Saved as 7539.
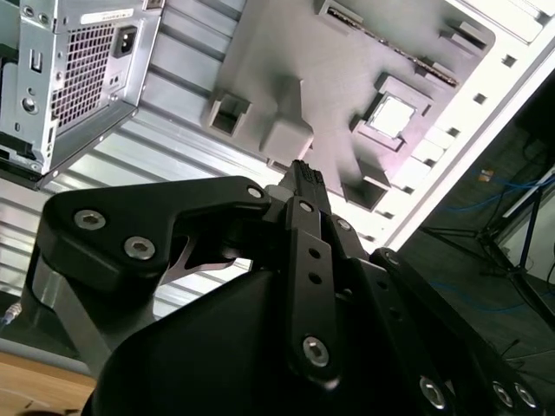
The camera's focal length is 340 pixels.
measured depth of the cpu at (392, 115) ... 338mm
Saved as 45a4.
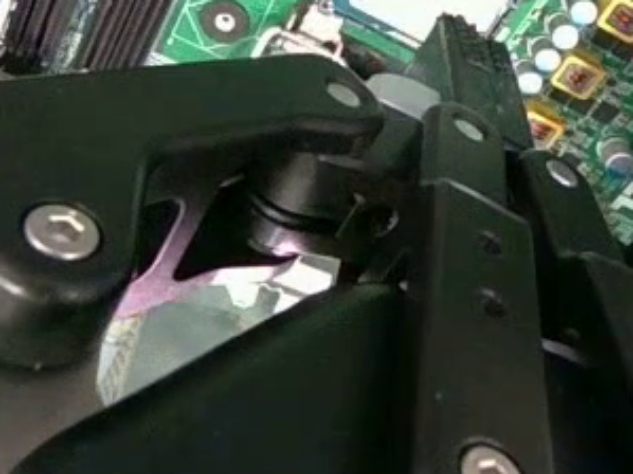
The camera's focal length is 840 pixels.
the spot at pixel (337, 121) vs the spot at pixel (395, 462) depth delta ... 40mm
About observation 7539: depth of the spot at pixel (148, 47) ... 323mm
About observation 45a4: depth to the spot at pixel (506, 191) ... 122mm
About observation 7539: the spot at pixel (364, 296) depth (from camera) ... 90mm
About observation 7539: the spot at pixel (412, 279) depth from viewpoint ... 112mm
